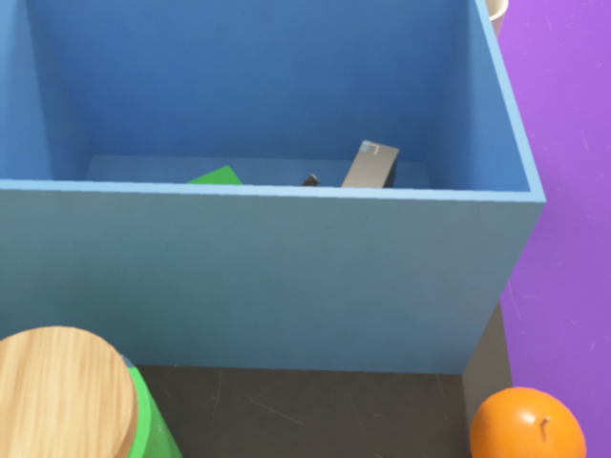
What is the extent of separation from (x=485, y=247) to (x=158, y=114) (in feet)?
0.982

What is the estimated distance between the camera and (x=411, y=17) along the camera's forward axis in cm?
39.4

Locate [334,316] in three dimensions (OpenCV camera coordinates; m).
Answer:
(0.016, 0.049, 0.326)

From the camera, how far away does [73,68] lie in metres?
0.435

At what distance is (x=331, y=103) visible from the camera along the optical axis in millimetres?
453

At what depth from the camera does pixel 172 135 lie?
48.4cm

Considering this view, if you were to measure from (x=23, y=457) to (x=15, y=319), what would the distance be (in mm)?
138

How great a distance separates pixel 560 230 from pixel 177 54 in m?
0.324

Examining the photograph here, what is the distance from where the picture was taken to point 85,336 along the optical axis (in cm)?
25.5

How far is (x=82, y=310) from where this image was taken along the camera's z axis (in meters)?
0.330

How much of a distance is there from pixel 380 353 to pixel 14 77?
0.292m

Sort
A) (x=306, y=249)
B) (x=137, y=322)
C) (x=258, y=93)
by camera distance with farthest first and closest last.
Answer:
(x=258, y=93)
(x=137, y=322)
(x=306, y=249)

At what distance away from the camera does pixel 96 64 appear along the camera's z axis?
43.2 cm

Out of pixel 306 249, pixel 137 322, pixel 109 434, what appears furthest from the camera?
pixel 137 322

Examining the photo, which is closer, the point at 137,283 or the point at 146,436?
the point at 146,436

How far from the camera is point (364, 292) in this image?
30.6 centimetres

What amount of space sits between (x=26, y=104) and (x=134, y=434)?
0.252 meters

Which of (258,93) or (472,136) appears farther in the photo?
(258,93)

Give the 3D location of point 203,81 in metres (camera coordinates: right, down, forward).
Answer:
(-0.078, -0.113, 0.440)

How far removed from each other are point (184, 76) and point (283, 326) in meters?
0.215

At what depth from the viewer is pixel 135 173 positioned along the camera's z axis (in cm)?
49.1

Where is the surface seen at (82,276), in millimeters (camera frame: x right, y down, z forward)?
(-117, 25, 303)

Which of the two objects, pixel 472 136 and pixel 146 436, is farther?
pixel 472 136
